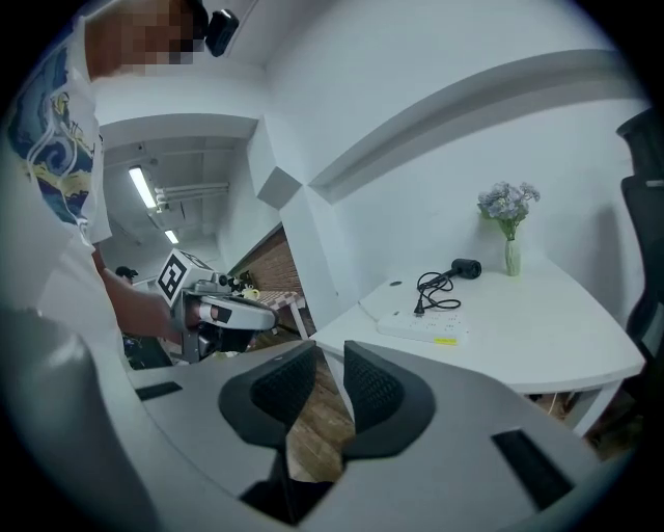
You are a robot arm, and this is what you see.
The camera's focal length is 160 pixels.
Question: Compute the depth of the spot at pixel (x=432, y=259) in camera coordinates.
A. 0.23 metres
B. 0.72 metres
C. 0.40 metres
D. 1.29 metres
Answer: B. 0.72 metres

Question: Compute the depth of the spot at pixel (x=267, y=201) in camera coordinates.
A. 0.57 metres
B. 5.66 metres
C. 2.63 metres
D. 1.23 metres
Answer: D. 1.23 metres

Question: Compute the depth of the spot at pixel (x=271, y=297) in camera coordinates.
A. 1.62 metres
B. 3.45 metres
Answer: A. 1.62 metres

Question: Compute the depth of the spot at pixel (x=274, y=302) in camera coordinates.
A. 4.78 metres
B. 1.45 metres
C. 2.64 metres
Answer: B. 1.45 metres

